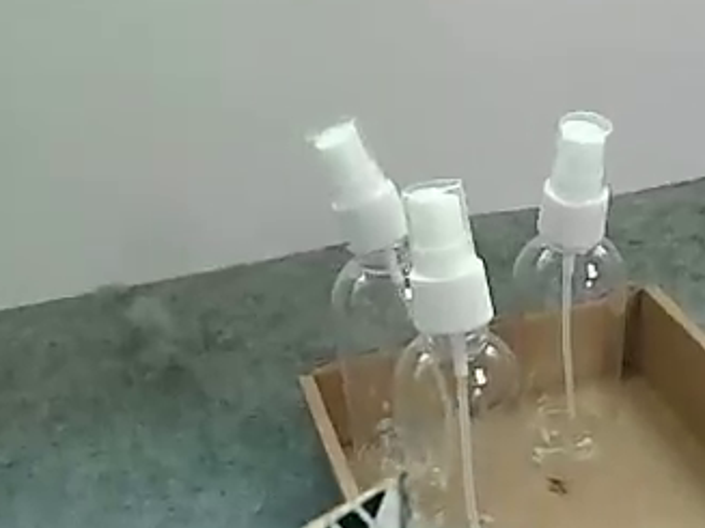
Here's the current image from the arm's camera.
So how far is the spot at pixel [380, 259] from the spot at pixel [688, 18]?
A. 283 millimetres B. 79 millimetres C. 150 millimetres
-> A. 283 millimetres
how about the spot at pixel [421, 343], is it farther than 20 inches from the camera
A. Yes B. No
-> B. No
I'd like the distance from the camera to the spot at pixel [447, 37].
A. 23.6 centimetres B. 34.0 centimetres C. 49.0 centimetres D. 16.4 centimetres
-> C. 49.0 centimetres
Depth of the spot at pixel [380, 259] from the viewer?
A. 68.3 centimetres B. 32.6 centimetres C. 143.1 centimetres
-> B. 32.6 centimetres
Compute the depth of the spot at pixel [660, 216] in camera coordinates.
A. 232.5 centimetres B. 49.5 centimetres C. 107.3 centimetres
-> B. 49.5 centimetres
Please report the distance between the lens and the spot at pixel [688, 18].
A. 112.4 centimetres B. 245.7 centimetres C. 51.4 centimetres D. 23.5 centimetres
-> C. 51.4 centimetres
